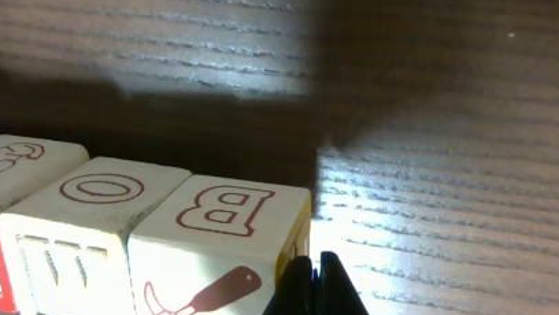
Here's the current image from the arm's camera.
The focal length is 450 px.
By my estimate, the surface at (22, 293) is 10.2 cm from the camera.
Relative to the camera, the surface at (233, 196) sits at a depth of 10.5 cm.
The camera's distance to the surface at (247, 286) comes out to 8.8 cm.
